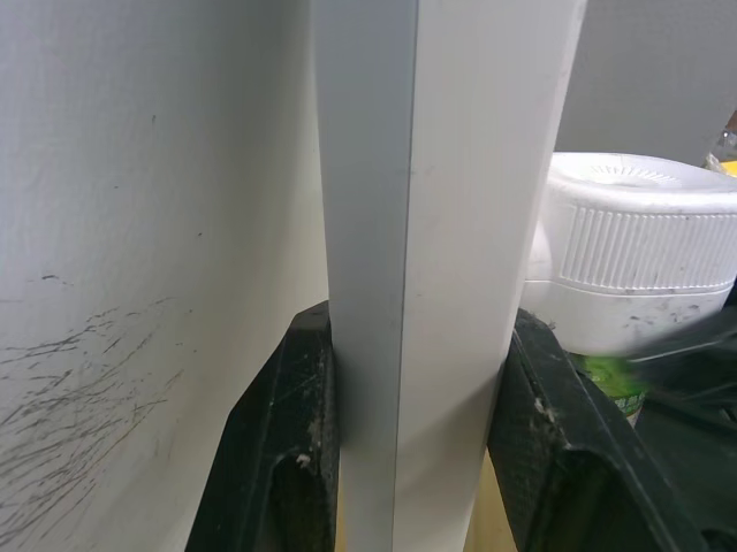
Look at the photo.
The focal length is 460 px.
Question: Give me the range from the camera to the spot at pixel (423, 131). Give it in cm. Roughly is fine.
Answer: In camera coordinates, the spot at pixel (423, 131) has a depth of 5cm.

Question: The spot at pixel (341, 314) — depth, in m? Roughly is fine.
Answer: The estimated depth of the spot at pixel (341, 314) from the camera is 0.07m.

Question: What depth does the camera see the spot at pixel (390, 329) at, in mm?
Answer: Relative to the camera, the spot at pixel (390, 329) sits at a depth of 65mm.

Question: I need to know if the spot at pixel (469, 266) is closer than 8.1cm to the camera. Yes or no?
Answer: yes

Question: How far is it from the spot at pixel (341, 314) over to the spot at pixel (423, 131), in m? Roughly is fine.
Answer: The spot at pixel (341, 314) and the spot at pixel (423, 131) are 0.03m apart.

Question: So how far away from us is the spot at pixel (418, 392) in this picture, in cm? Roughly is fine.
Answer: Along the camera's viewing axis, the spot at pixel (418, 392) is 7cm out.

